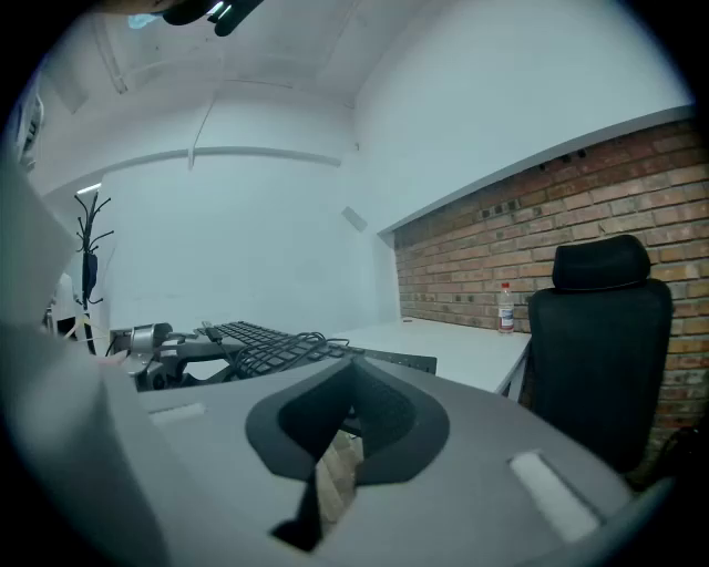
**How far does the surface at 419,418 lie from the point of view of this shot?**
4.9 centimeters.

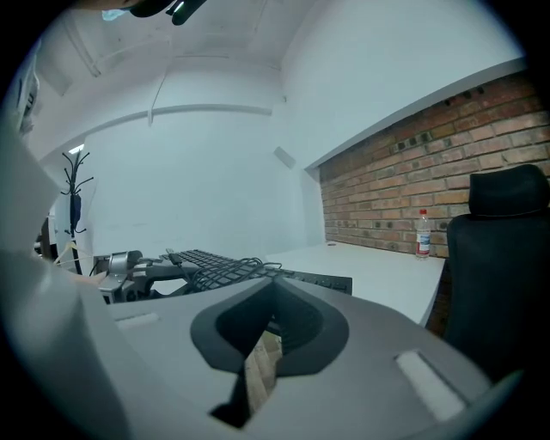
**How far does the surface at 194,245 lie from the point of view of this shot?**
77.5 centimeters.

